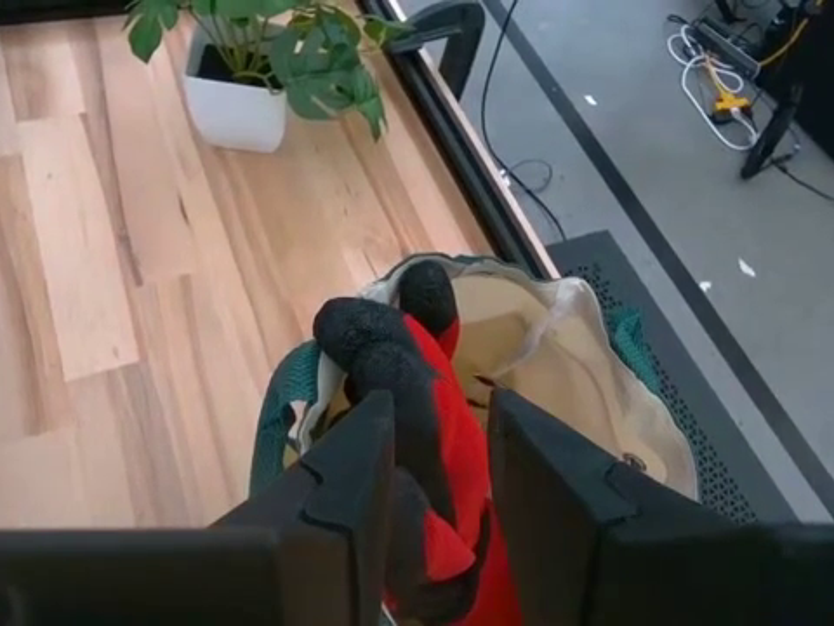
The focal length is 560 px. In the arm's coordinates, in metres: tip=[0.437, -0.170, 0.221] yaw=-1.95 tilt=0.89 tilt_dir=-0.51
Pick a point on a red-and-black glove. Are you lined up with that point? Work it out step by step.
Red-and-black glove: at (423, 433)
Going straight down, the gripper lands at: (339, 556)
Offset right in the image ≈ 0.012 m
Offset up in the image ≈ 0.020 m
Image right, in the arm's axes = (cos(yaw), sin(yaw)) = (cos(-1.95), sin(-1.95)) = (-0.370, -0.929)
Image up, in the arm's axes = (-sin(yaw), cos(yaw)) = (0.929, -0.370)
Move = offset right × image right + offset up × image up = 0.012 × (-0.370, -0.929) + 0.020 × (0.929, -0.370) = (0.014, -0.019) m
New position = tip + move = (0.437, -0.170) + (0.014, -0.019) = (0.451, -0.189) m
Distance to move = √(0.014² + (-0.019)²) = 0.024 m
Lined up (within 0.02 m)? 0.024 ≥ 0.02, so no
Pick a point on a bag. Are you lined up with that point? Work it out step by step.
Bag: at (603, 392)
Going straight down, the gripper lands at: (339, 556)
Offset right in the image ≈ 0.102 m
Offset up in the image ≈ 0.056 m
Image right, in the arm's axes = (cos(yaw), sin(yaw)) = (cos(-1.95), sin(-1.95)) = (-0.370, -0.929)
Image up, in the arm's axes = (-sin(yaw), cos(yaw)) = (0.929, -0.370)
Move = offset right × image right + offset up × image up = 0.102 × (-0.370, -0.929) + 0.056 × (0.929, -0.370) = (0.014, -0.115) m
New position = tip + move = (0.437, -0.170) + (0.014, -0.115) = (0.451, -0.285) m
Distance to move = √(0.014² + (-0.115)²) = 0.116 m
Lined up (within 0.02 m)? 0.116 ≥ 0.02, so no
